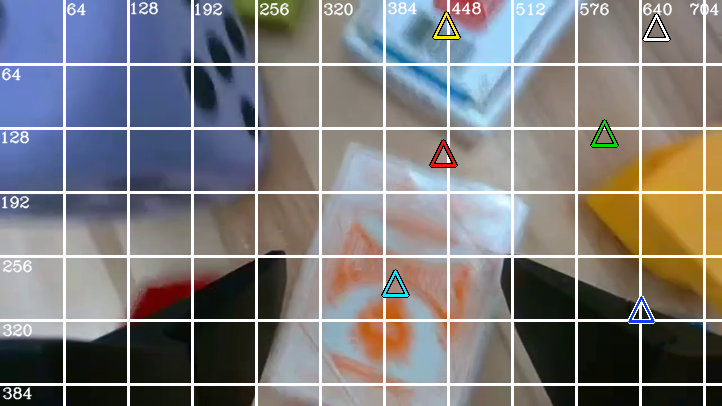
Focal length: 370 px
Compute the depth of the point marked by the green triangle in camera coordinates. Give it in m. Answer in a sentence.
I'd say 0.141 m.
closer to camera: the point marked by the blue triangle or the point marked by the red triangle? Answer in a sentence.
It's the point marked by the blue triangle.
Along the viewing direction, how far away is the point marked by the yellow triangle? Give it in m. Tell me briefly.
0.133 m, roughly.
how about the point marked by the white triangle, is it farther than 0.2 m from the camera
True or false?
False
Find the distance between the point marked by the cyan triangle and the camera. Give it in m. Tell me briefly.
0.129 m, roughly.
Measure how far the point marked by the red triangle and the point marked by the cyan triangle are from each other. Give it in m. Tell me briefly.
About 0.056 m apart.
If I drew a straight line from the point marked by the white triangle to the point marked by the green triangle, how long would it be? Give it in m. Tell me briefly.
Somewhere around 0.046 m.
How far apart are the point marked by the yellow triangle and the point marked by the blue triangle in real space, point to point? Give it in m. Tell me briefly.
Straight line: 0.108 m.
